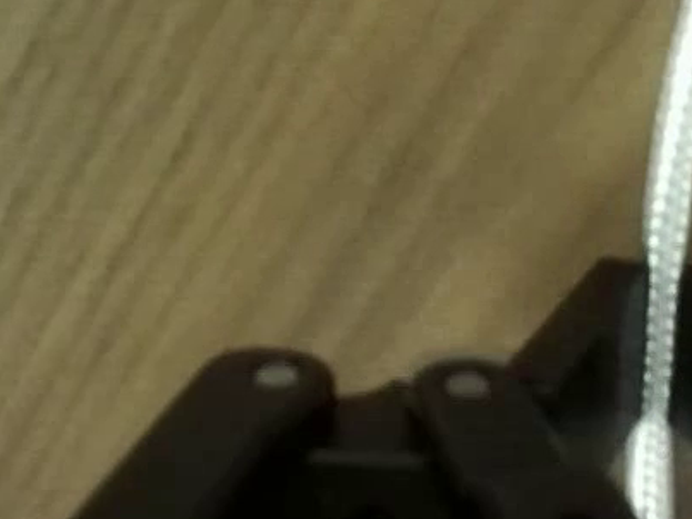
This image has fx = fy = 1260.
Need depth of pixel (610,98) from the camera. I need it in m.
0.155 meters
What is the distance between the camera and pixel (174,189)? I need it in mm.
164 millimeters
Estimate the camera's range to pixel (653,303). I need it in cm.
16.0 centimeters
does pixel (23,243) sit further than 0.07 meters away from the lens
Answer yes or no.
yes
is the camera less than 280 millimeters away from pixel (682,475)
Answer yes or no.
yes
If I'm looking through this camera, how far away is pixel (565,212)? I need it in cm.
16.2 centimeters
